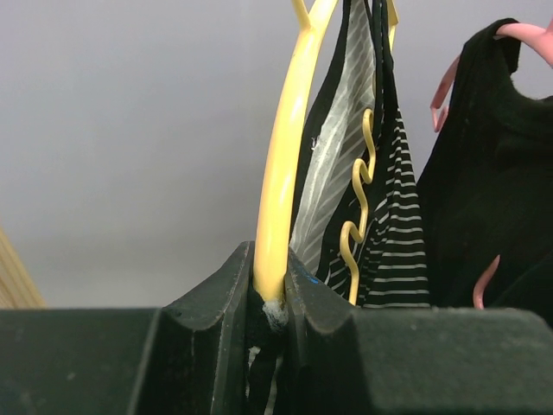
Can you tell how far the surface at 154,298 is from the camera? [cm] 53.7 cm.
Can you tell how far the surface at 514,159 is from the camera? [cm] 20.9 cm.
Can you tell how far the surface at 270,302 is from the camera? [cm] 10.6 cm.
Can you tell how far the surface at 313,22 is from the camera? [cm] 14.1 cm.
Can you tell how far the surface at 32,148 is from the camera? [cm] 37.6 cm.
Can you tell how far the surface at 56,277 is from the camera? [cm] 48.2 cm.
